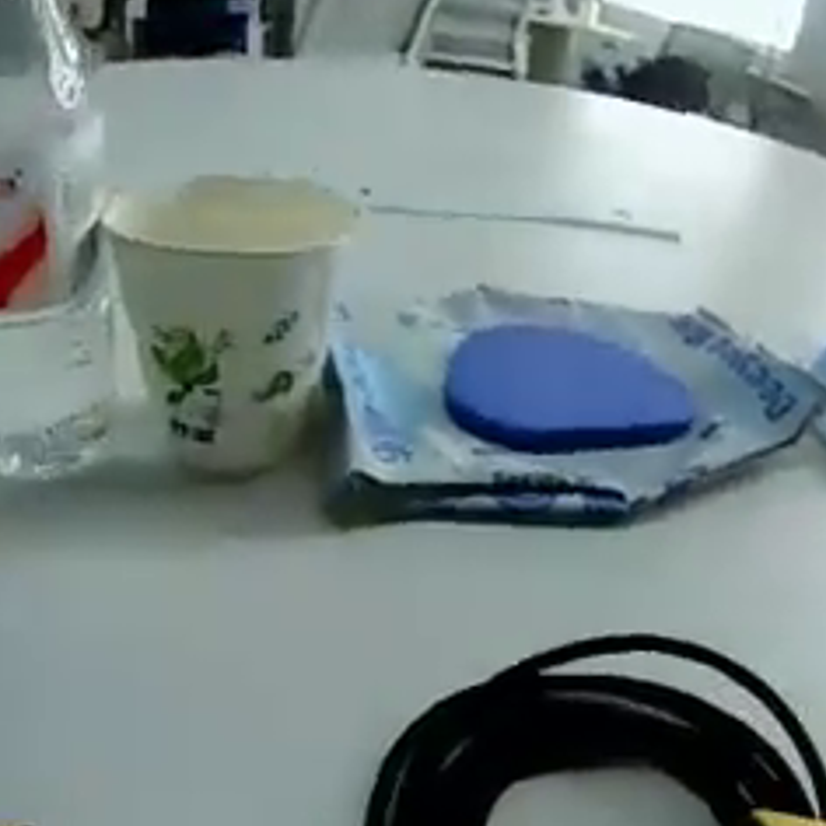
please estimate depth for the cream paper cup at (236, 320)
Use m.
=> 0.195
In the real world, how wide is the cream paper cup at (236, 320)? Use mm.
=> 57
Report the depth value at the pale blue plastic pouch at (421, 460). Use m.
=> 0.237
